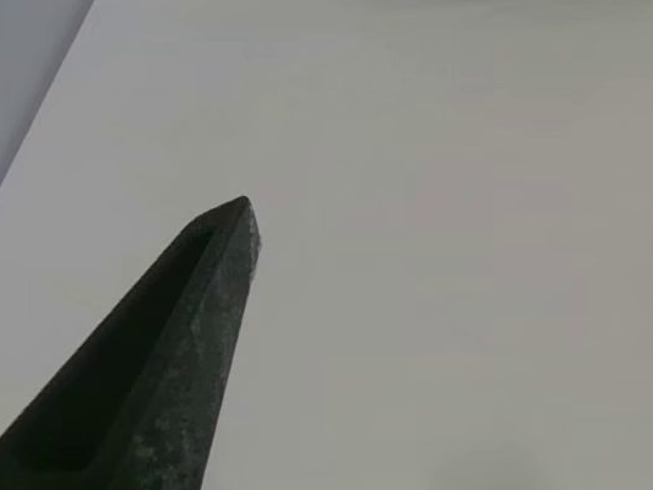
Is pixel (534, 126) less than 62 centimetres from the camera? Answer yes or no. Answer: Yes
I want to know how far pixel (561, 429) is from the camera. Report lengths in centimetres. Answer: Around 25.2 centimetres.
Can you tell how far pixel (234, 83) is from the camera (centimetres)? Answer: Roughly 44.5 centimetres.
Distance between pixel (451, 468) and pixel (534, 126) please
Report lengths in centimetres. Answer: Around 17.3 centimetres.
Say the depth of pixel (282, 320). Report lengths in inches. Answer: Pixel (282, 320) sits about 12.6 inches away.
